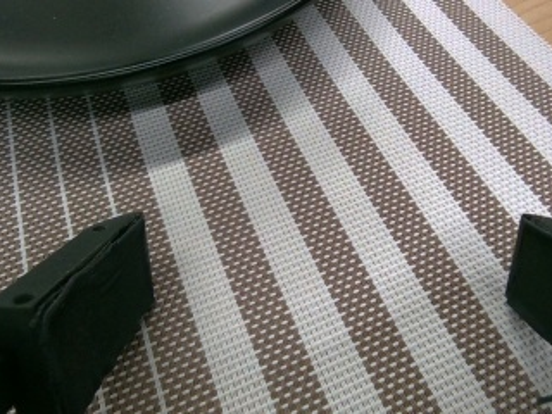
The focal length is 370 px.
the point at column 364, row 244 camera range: 4 in.
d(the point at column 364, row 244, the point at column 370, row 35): 3 in.
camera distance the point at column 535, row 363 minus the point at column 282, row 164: -1 in.
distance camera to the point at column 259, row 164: 5 in.
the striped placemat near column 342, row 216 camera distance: 4 in.
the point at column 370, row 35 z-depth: 5 in.
